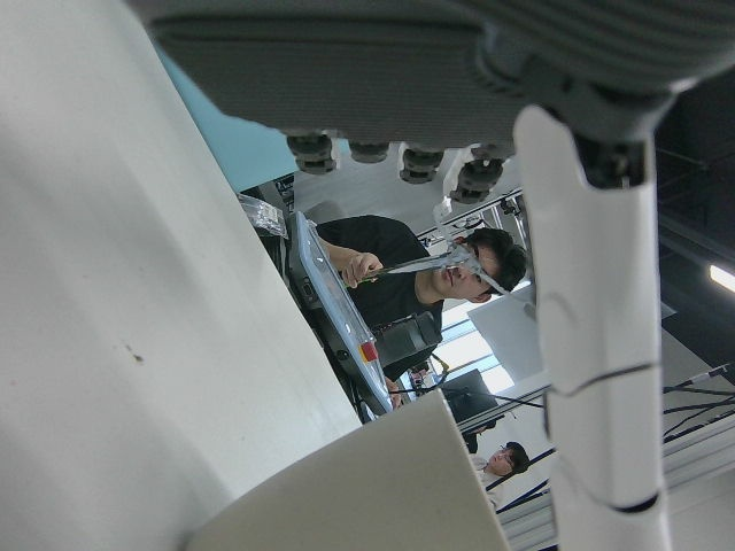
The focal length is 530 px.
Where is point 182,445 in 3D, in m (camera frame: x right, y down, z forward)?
(-0.077, 0.071, 0.219)

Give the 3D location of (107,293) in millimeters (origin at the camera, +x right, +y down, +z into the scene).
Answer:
(-105, 8, 214)

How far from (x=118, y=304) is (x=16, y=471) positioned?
0.092 metres

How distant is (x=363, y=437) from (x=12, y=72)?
0.202 meters

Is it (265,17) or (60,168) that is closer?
(265,17)

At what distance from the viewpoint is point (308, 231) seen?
81.3 cm

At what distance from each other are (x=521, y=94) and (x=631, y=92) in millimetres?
18

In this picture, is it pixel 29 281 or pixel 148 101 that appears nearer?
pixel 29 281

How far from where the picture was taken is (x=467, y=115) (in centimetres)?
8.6

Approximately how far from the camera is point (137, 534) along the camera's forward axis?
0.554 feet

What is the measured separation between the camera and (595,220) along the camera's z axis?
72 mm

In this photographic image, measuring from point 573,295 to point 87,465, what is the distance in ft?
0.501

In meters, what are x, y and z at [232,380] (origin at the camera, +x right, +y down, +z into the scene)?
(-0.078, 0.061, 0.301)

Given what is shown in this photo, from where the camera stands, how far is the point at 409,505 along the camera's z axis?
152mm

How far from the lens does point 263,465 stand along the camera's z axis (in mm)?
291

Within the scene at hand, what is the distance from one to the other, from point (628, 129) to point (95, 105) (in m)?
0.289

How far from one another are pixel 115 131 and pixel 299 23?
26.0 cm

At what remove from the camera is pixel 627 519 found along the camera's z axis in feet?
0.298

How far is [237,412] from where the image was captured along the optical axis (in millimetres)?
288

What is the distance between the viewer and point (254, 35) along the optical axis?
74 millimetres

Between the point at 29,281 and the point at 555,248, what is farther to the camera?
the point at 29,281

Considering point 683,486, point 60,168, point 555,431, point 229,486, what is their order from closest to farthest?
point 555,431 < point 60,168 < point 229,486 < point 683,486

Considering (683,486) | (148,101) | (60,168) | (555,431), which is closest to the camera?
(555,431)
